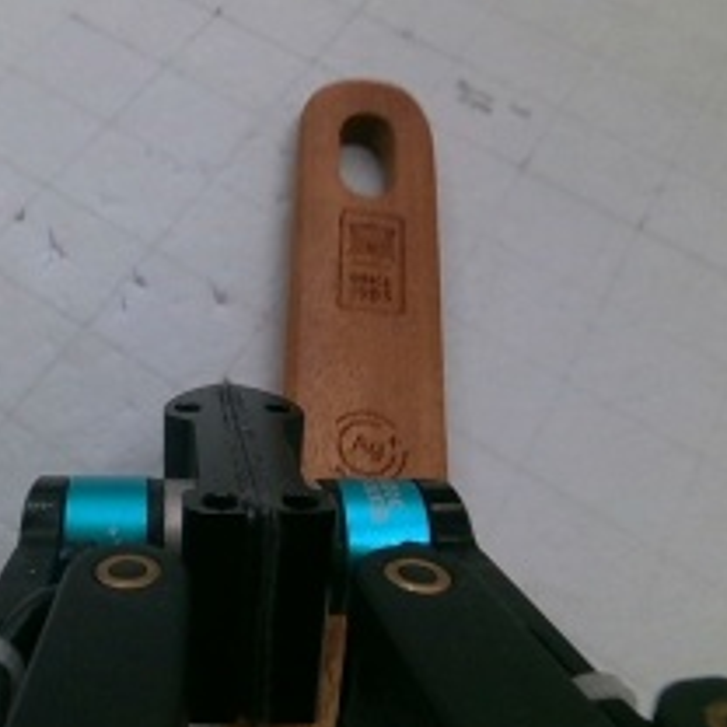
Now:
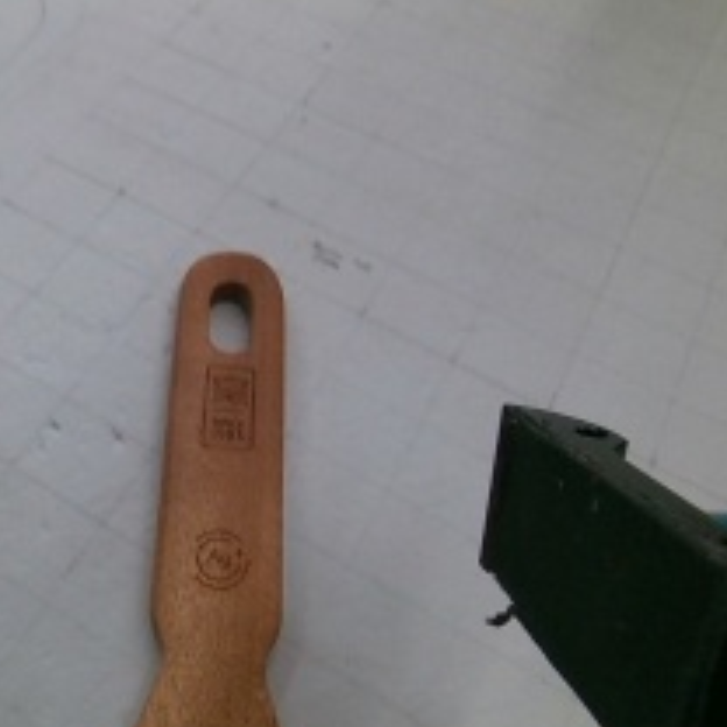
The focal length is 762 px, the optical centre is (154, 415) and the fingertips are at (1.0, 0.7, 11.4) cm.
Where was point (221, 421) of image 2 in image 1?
[362, 277]
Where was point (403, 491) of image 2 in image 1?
[585, 381]
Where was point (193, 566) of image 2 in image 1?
[332, 455]
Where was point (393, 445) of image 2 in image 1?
[569, 325]
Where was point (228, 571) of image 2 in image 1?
[380, 463]
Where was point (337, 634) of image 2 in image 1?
[512, 552]
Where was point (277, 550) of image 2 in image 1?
[441, 439]
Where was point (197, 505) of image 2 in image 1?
[336, 378]
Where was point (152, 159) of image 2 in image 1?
out of view
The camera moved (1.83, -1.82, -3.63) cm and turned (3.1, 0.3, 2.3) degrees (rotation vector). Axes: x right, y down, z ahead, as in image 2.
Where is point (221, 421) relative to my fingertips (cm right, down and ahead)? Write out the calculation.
Match in image 1: (362, 277)
Lens distortion: small
Corrected for the turn = (362, 277) rotated by (-3.1, -0.3, -2.3) degrees = (351, 311)
Parallax in x = 351 - 221 = 130 px
Pixels from centre = 351 - 154 = 197 px
Depth = (focal length × move right - pixels from centre × move ahead) / parallax = (762 × 1.83 - 197 × (-3.63)) / 130 = (1394.46 - (-715.11)) / 130 = 2109.57 / 130 = 16.2 cm
Right of the camera = (x - centre x) × depth / focal length = (221 - 154) × 16.2 / 762 = 1.4 cm
Down from the camera = (y - centre y) × depth / focal length = (421 - 415) × 16.2 / 762 = 0.1 cm
From the fingertips = (right, down, depth) - fingertips = (1.4, 0.1, 16.2) - (1.0, 0.7, 11.4) = (0.4, -0.6, 4.8) cm
Between the fingers? no
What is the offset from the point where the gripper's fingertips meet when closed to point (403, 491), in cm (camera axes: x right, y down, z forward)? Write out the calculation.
Match in image 1: (585, 381)
Lens distortion: small
Corrected for the turn = (585, 381) rotated by (-3.1, -0.3, -2.3) degrees = (578, 405)
Parallax in x = 578 - 403 = 175 px
Pixels from centre = 578 - 154 = 424 px
Depth = (focal length × move right - pixels from centre × move ahead) / parallax = (762 × 1.83 - 424 × (-3.63)) / 175 = (1394.46 - (-1539.12)) / 175 = 2933.58 / 175 = 16.8 cm
Right of the camera = (x - centre x) × depth / focal length = (403 - 154) × 16.8 / 762 = 5.5 cm
Down from the camera = (y - centre y) × depth / focal length = (491 - 415) × 16.8 / 762 = 1.7 cm
From the fingertips = (right, down, depth) - fingertips = (5.5, 1.7, 16.8) - (1.0, 0.7, 11.4) = (4.5, 1.0, 5.4) cm
Between the fingers? no
